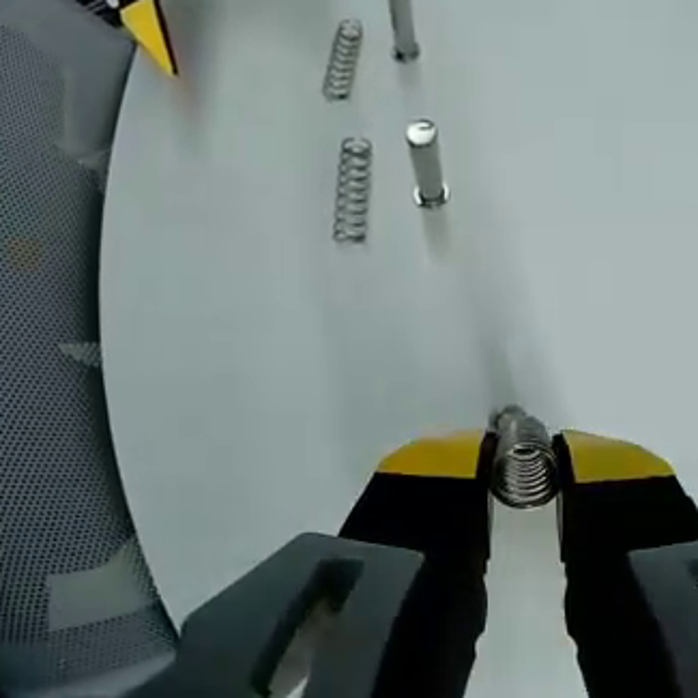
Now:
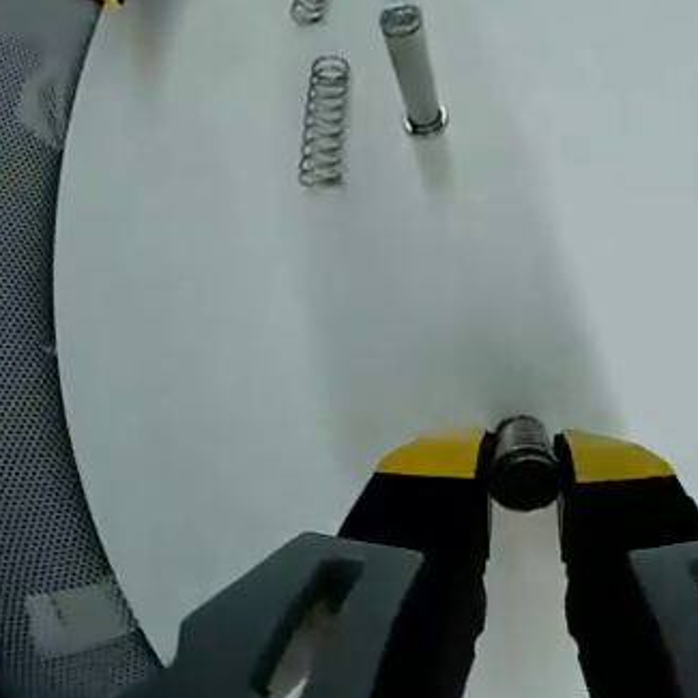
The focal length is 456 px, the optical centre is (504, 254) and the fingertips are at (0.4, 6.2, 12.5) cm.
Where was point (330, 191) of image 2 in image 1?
[356, 247]
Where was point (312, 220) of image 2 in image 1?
[337, 269]
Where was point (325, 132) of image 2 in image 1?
[352, 198]
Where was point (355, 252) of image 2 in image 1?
[375, 296]
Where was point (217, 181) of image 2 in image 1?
[259, 230]
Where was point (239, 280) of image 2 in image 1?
[278, 312]
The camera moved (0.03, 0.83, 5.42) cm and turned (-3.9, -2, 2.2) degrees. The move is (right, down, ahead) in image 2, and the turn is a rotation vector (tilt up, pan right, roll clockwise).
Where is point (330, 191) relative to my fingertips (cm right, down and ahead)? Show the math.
Match in image 1: (356, 247)
Lens distortion: too large to triangulate
Depth ≈ 15.8 cm
Right of the camera ≈ -6.4 cm
Down from the camera ≈ -2.3 cm
From the fingertips = (right, down, depth) − fingertips = (-6.4, -2.3, 15.8) − (0.4, 6.2, 12.5) = (-6.8, -8.5, 3.3) cm
Between the fingers? no
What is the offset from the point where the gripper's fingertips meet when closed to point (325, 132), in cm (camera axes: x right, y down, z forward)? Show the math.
Match in image 1: (352, 198)
Lens distortion: too large to triangulate
Depth ≈ 16.6 cm
Right of the camera ≈ -7.1 cm
Down from the camera ≈ -4.8 cm
From the fingertips = (right, down, depth) − fingertips = (-7.1, -4.8, 16.6) − (0.4, 6.2, 12.5) = (-7.5, -11.0, 4.1) cm
Between the fingers? no
